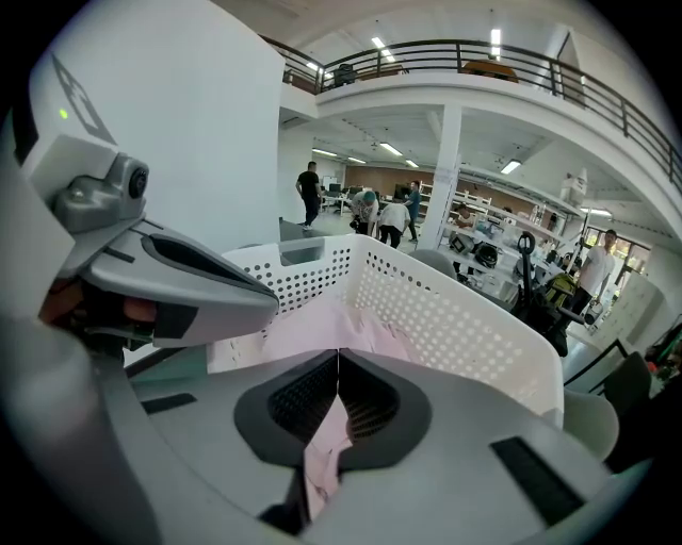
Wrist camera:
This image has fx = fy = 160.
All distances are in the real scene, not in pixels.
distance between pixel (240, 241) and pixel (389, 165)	21.0 ft.
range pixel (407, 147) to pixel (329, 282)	19.1 ft.
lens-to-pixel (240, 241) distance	3.5 ft.
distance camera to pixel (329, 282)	1.0 ft.
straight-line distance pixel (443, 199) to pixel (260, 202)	7.3 ft.
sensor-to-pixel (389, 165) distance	18.0 ft.
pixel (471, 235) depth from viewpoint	6.1 ft.
